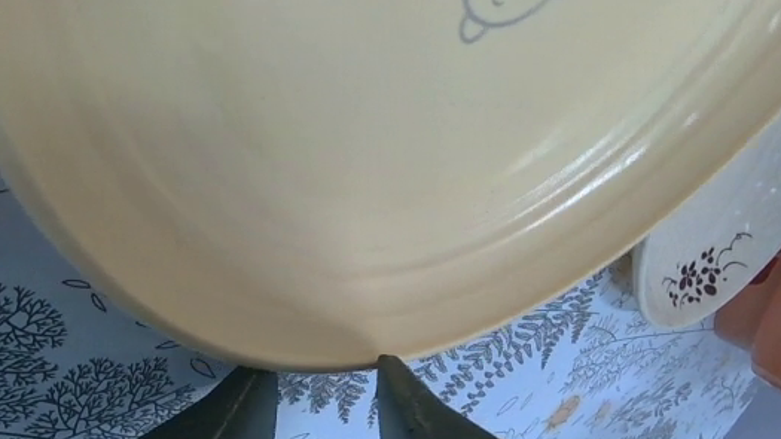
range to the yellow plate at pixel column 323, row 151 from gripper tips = 2.1 in
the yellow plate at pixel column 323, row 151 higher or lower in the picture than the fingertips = higher
